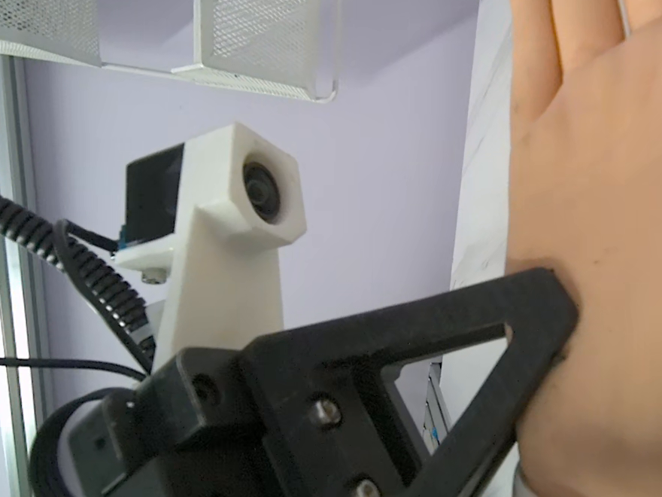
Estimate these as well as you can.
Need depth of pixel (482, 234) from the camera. Its depth is about 375 mm.
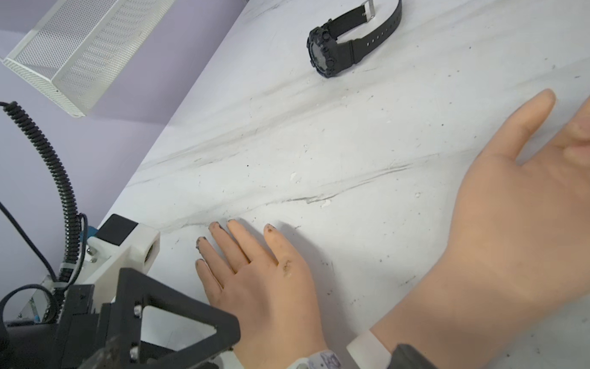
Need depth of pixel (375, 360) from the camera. Its depth is about 159 mm.
